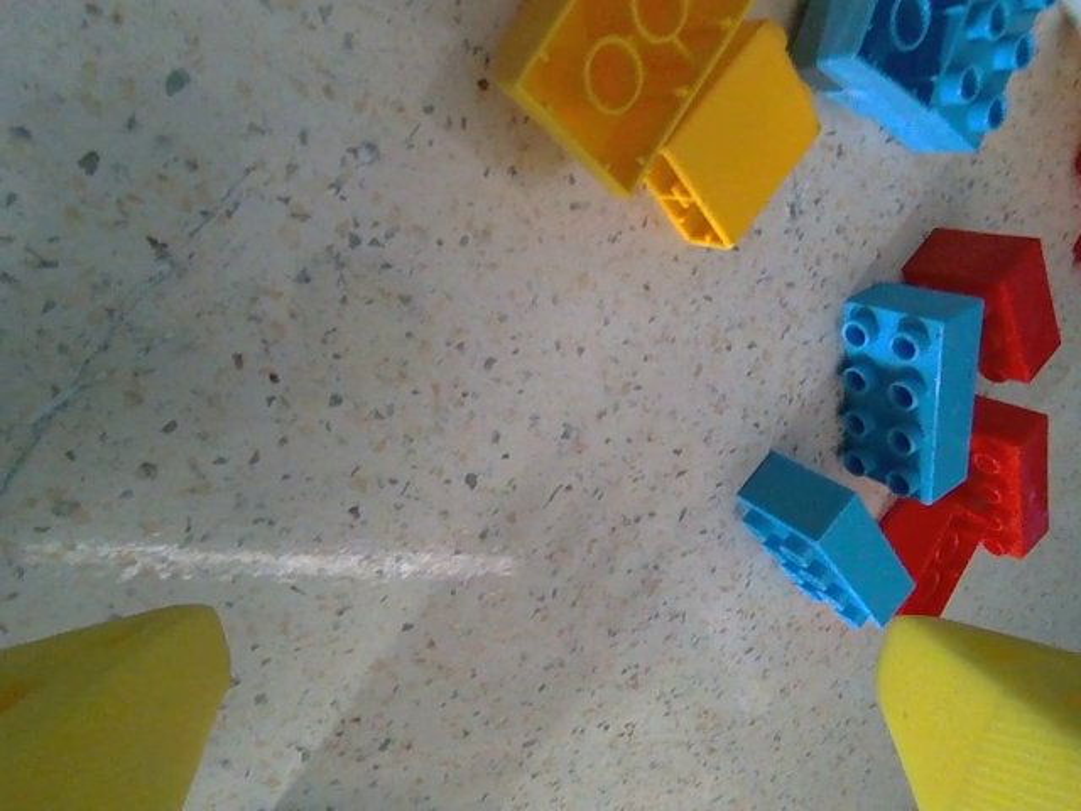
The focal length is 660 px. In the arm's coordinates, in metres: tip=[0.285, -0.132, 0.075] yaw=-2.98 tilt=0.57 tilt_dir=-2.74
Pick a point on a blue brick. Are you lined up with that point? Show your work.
Blue brick: pixel (921, 66)
Spot straight below the gripper: (396, 473)
Offset right in the image ≈ 0.131 m
Offset up in the image ≈ 0.087 m
Image right, in the arm's axes = (cos(yaw), sin(yaw)) = (cos(-2.98), sin(-2.98)) = (-0.987, -0.161)
Image up, in the arm's axes = (-sin(yaw), cos(yaw)) = (0.161, -0.987)
Move = offset right * image right + offset up * image up = 0.131 * (-0.987, -0.161) + 0.087 * (0.161, -0.987) = (-0.115, -0.107) m
Goal = tip + move = (0.285, -0.132) + (-0.115, -0.107) = (0.170, -0.239) m
Distance to move = sqrt((-0.115)^2 + (-0.107)^2) = 0.157 m
Lined up (within 0.02 m)? 0.157 >= 0.02, so no
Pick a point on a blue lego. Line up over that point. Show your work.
Blue lego: pixel (808, 519)
Spot straight below the gripper: (396, 473)
Offset right in the image ≈ 0.111 m
Offset up in the image ≈ -0.030 m
Image right, in the arm's axes = (cos(yaw), sin(yaw)) = (cos(-2.98), sin(-2.98)) = (-0.987, -0.161)
Image up, in the arm's axes = (-sin(yaw), cos(yaw)) = (0.161, -0.987)
Move = offset right * image right + offset up * image up = 0.111 * (-0.987, -0.161) + (-0.030) * (0.161, -0.987) = (-0.114, 0.012) m
Goal = tip + move = (0.285, -0.132) + (-0.114, 0.012) = (0.171, -0.120) m
Distance to move = sqrt((-0.114)^2 + 0.012^2) = 0.115 m
Lined up already (within 0.02 m)? 0.115 >= 0.02, so no
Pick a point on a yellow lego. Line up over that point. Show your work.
Yellow lego: pixel (749, 127)
Spot straight below the gripper: (396, 473)
Offset right in the image ≈ 0.081 m
Offset up in the image ≈ 0.073 m
Image right, in the arm's axes = (cos(yaw), sin(yaw)) = (cos(-2.98), sin(-2.98)) = (-0.987, -0.161)
Image up, in the arm's axes = (-sin(yaw), cos(yaw)) = (0.161, -0.987)
Move = offset right * image right + offset up * image up = 0.081 * (-0.987, -0.161) + 0.073 * (0.161, -0.987) = (-0.068, -0.085) m
Goal = tip + move = (0.285, -0.132) + (-0.068, -0.085) = (0.217, -0.217) m
Distance to move = sqrt((-0.068)^2 + (-0.085)^2) = 0.109 m
Lined up already (within 0.02 m)? 0.109 >= 0.02, so no
